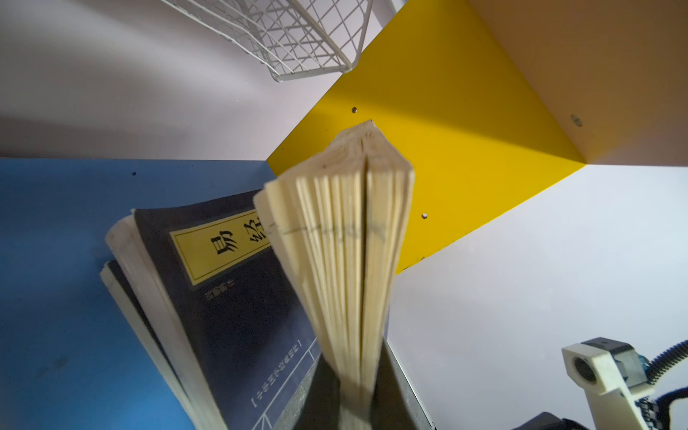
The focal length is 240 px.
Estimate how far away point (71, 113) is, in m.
0.25
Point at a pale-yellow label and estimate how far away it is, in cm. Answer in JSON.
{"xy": [213, 245], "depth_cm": 14.8}
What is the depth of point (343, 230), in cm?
6.1
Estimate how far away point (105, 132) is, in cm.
28.6
